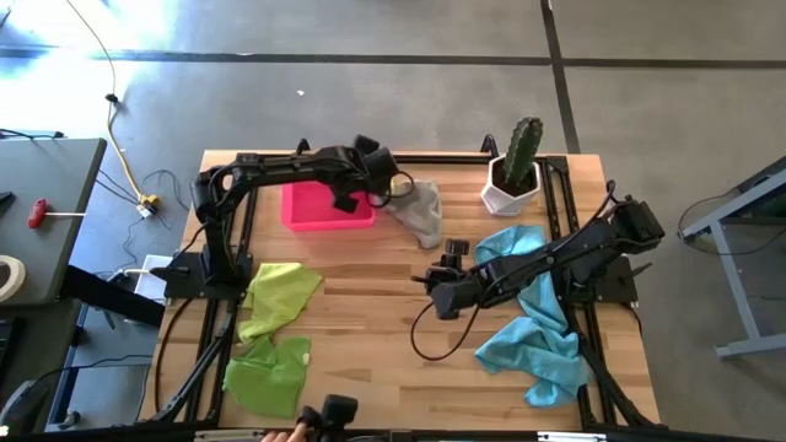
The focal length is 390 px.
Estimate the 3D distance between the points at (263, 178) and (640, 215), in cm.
66.2
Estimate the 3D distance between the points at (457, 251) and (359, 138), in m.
0.351
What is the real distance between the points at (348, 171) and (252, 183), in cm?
18.0
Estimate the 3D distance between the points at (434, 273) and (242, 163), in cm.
43.0
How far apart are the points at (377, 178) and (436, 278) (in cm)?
24.6
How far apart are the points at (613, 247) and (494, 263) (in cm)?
20.1
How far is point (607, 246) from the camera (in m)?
0.645
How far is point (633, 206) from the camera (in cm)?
67.8
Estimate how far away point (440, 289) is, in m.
0.752
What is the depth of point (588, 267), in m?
0.876
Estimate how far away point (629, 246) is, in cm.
65.6
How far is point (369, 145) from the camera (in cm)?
93.1
